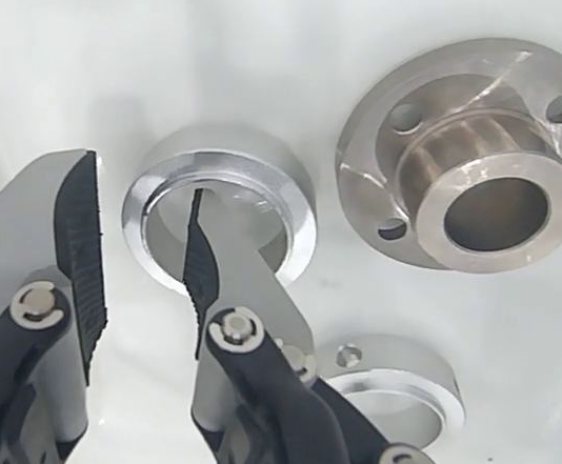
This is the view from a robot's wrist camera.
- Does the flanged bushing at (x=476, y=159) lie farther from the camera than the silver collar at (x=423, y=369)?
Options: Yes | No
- No
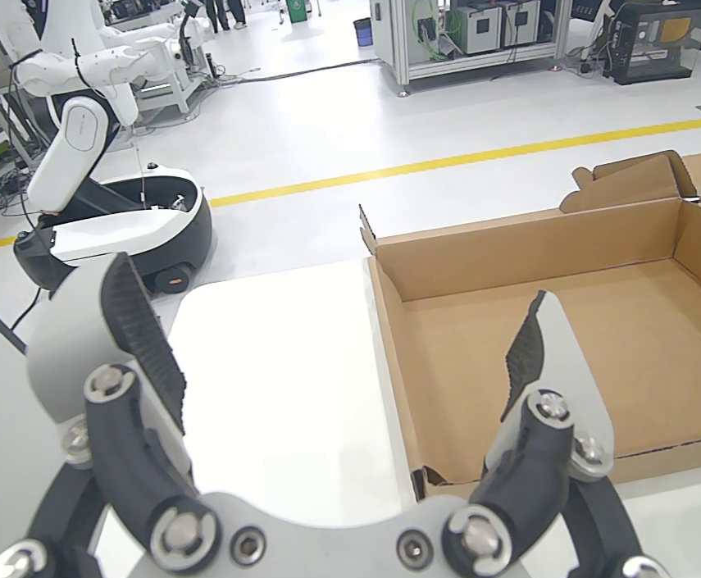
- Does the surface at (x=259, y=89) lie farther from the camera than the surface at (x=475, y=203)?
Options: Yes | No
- Yes
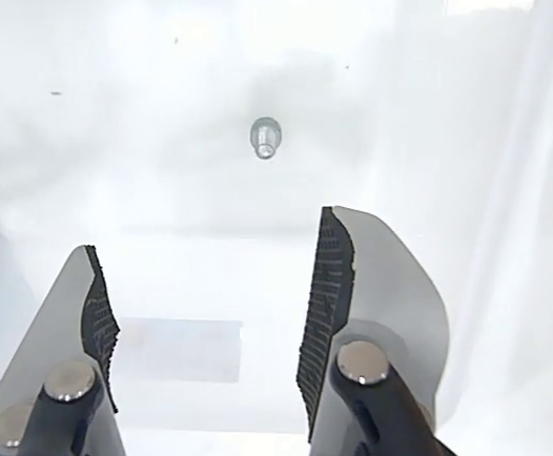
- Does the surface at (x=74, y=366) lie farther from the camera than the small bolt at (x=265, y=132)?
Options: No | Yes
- No
